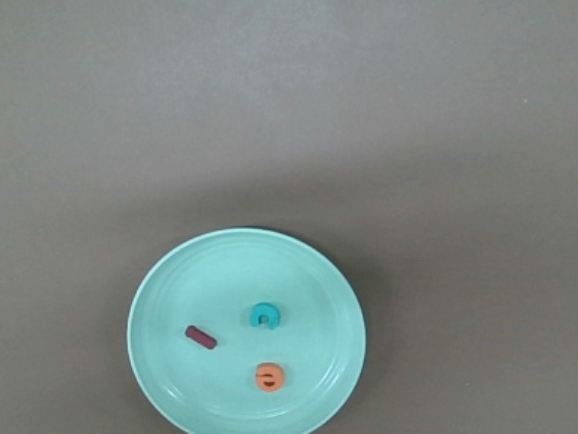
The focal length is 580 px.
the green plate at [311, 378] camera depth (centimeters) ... 49
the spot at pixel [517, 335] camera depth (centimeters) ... 50
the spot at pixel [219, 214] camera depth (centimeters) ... 48
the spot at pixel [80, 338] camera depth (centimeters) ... 49
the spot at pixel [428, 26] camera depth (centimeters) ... 45
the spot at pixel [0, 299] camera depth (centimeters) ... 49
